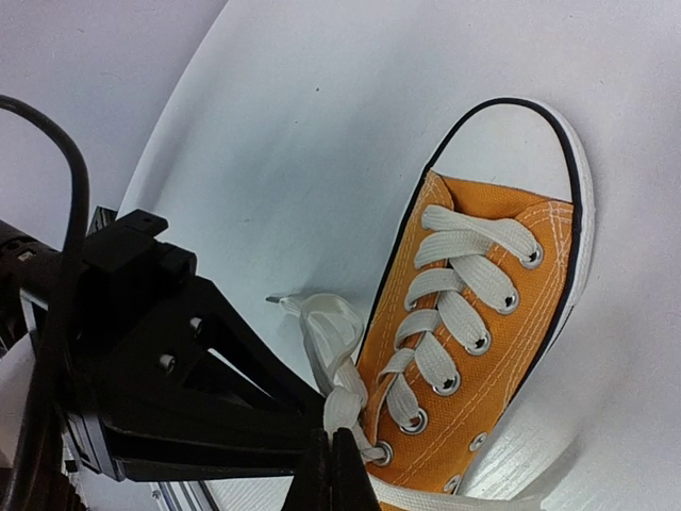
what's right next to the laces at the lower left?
The black gripper fingers.
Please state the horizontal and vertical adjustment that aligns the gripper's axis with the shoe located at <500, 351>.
53 mm right and 11 mm up
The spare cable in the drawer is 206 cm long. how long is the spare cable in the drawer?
206 cm
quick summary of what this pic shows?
A black gripper is at the white laces of an orange sneaker with a white toe cap, which lies on a smooth white surface.
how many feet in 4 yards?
12 feet
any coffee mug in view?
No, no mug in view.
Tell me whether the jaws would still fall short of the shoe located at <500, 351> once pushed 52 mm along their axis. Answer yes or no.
no
